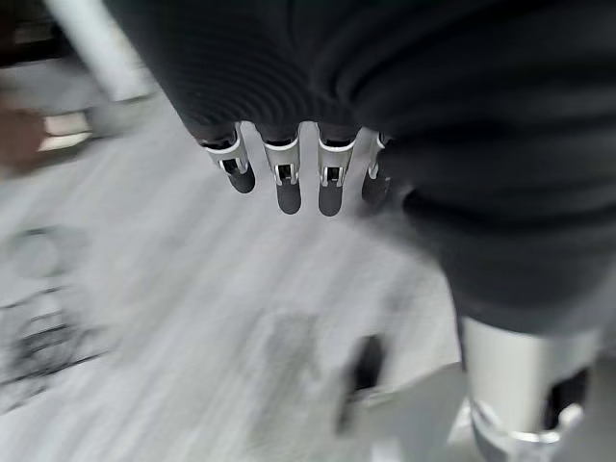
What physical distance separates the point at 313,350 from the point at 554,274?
635 mm

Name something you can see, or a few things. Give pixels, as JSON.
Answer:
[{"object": "grey striped floor", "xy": [240, 318]}]

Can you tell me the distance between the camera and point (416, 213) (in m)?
0.080

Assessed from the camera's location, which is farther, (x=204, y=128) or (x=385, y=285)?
(x=385, y=285)

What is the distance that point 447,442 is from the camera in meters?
0.187

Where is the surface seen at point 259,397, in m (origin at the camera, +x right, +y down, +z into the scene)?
(-0.116, 0.313, 0.637)

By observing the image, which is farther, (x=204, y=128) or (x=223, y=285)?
(x=223, y=285)

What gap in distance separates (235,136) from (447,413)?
0.201m

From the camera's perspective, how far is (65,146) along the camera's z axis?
88.2 cm

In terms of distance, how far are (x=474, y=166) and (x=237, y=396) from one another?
2.286ft

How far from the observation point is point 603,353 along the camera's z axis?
21.0 centimetres

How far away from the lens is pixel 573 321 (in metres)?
0.067

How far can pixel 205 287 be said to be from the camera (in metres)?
0.719

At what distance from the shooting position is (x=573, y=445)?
0.182m

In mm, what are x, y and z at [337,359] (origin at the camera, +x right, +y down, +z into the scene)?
(49, 239, 648)

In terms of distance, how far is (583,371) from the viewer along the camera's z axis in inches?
3.03

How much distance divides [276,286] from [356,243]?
0.214 metres
